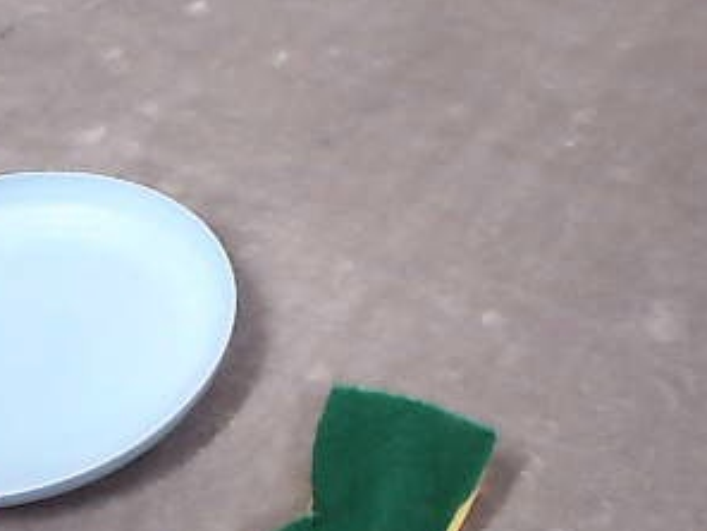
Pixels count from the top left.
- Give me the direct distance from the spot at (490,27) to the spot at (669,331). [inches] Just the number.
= 10.4
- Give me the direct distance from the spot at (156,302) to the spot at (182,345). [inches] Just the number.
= 1.3
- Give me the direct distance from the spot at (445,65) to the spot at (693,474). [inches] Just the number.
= 12.1
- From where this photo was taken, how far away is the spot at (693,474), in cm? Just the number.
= 42.9
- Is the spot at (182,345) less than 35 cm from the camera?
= No.
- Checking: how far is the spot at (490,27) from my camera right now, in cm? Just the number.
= 67.9
